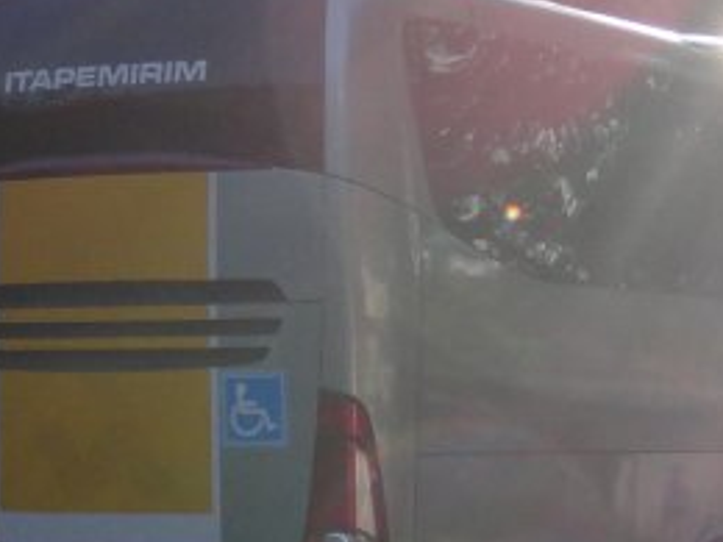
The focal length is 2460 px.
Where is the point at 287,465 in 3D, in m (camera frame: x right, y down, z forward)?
(-0.28, 0.74, 9.37)

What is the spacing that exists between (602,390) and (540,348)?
0.49 m

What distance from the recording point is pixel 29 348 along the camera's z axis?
995 cm

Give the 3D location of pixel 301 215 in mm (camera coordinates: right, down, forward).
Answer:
(-224, -209, 9362)

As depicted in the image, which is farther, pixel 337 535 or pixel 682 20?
pixel 682 20

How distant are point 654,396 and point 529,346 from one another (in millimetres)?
1023

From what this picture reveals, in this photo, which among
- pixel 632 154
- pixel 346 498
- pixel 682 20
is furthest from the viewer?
pixel 682 20

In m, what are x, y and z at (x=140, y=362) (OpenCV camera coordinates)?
(-0.86, 0.36, 9.66)

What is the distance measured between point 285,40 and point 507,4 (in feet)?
4.04

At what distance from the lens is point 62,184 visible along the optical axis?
988cm

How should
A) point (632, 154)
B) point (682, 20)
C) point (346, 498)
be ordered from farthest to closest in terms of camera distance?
point (682, 20) → point (632, 154) → point (346, 498)

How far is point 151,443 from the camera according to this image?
964cm

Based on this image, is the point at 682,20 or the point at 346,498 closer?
the point at 346,498

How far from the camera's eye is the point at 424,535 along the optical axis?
952 cm

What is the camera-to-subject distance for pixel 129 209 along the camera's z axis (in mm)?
9701

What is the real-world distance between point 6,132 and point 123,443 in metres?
1.38

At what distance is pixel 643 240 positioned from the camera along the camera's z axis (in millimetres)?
10972

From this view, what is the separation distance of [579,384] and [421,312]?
1.15 metres

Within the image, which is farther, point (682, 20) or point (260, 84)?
point (682, 20)

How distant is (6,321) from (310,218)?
1443 mm

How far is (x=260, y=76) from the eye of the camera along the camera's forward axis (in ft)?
31.2

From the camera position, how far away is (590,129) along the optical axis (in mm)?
10747

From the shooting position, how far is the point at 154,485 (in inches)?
379
